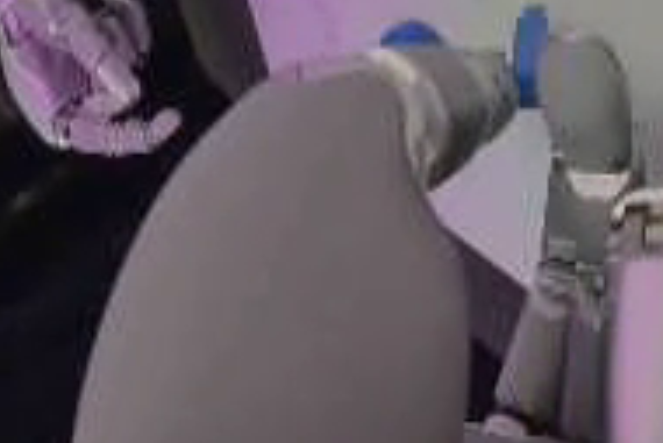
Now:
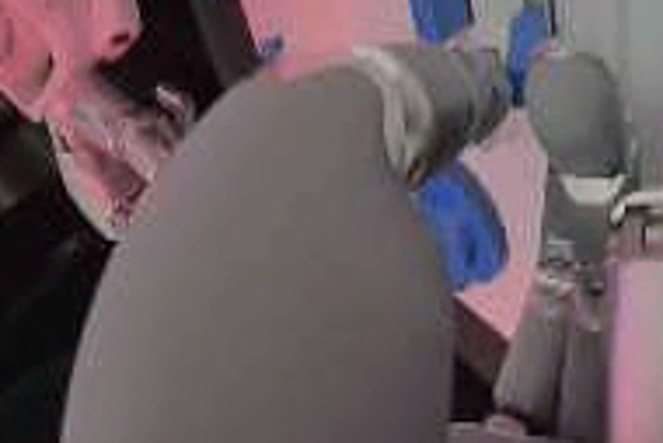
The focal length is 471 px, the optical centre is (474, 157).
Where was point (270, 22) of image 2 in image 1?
out of view
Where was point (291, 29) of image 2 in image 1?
out of view
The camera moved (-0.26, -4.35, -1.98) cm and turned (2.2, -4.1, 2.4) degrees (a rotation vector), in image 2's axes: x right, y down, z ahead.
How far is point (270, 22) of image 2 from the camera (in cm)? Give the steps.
Match in image 1: out of view, so can't triangulate
Depth by eye ≈ 31.5 cm
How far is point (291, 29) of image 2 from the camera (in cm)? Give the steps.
Match in image 1: out of view, so can't triangulate
Depth by eye ≈ 29.1 cm
